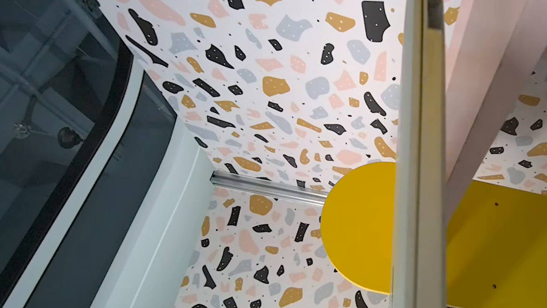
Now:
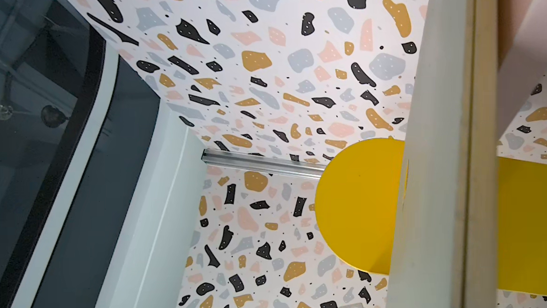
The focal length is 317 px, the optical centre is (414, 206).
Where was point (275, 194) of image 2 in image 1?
[278, 219]
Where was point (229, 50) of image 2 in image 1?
[251, 75]
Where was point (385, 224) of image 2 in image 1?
[388, 243]
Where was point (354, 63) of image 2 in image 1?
[367, 92]
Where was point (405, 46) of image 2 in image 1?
hidden
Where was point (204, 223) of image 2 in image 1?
[205, 243]
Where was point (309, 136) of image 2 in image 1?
[317, 162]
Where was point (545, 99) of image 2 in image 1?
[546, 135]
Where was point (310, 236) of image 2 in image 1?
[309, 262]
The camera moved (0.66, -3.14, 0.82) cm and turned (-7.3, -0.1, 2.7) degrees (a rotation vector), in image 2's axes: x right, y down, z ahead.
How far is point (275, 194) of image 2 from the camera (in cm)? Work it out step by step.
Match in image 1: (278, 219)
Lens distortion: small
Without the rotation = (278, 219) rotated by (7.3, 0.1, -2.7) degrees = (278, 185)
Disparity in y = 185 - 194 = -9 px, too small to triangulate
Depth by eye ≈ 87.0 cm
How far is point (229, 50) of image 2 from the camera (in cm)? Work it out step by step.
Match in image 1: (251, 75)
Lens distortion: small, but non-square pixels can throw off triangulation
Depth by eye ≈ 51.4 cm
